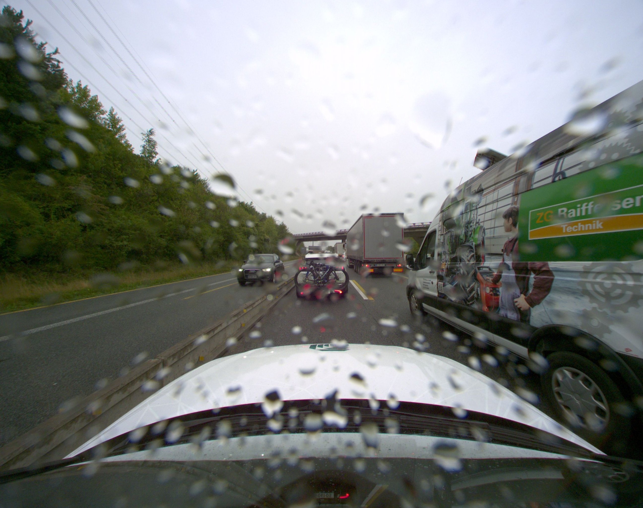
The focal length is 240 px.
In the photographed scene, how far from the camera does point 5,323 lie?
5.57 metres

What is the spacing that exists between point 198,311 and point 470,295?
6.47 metres

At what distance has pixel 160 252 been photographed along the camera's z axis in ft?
61.2

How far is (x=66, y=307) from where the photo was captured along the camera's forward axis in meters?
7.30

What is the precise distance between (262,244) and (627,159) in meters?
44.8

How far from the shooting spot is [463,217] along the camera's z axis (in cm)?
360

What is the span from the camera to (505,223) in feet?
8.95

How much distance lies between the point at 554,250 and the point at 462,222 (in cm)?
158

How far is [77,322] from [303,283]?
17.8 feet

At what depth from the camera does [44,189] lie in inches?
486

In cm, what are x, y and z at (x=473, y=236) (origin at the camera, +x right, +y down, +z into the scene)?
(202, -22, 330)

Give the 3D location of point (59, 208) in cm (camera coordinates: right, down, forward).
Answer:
(-1317, -212, 1191)

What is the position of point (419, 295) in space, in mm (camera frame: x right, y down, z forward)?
(2096, 956, 5380)

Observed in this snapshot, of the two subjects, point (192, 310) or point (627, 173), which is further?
point (192, 310)

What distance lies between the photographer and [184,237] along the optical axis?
71.9 ft

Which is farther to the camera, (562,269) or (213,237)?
(213,237)

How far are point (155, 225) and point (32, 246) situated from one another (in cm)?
876

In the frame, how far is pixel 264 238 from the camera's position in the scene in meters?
46.9

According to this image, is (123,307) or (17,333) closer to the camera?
(17,333)

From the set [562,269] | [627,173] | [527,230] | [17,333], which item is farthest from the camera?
[17,333]

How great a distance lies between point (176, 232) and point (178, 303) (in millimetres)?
15855

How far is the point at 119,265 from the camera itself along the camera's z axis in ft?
49.8

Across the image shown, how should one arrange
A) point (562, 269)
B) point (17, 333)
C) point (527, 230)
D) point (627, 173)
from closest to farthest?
point (627, 173) < point (562, 269) < point (527, 230) < point (17, 333)
